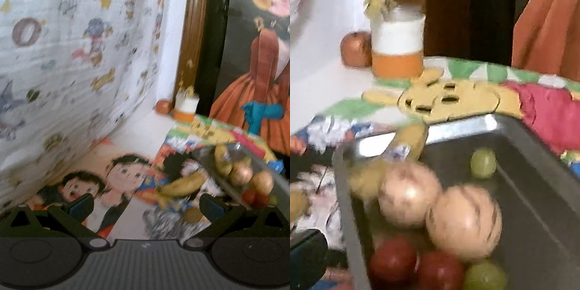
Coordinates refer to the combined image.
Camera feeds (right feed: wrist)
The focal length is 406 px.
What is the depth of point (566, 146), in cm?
42.0
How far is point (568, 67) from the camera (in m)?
0.786
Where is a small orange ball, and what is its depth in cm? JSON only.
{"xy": [356, 49], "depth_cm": 60.9}
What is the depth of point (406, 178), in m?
0.286
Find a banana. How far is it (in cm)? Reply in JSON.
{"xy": [410, 140], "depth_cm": 36.9}
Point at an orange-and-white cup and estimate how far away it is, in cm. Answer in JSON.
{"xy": [398, 46], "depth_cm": 55.5}
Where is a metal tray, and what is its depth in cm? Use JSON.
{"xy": [554, 196], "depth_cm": 33.5}
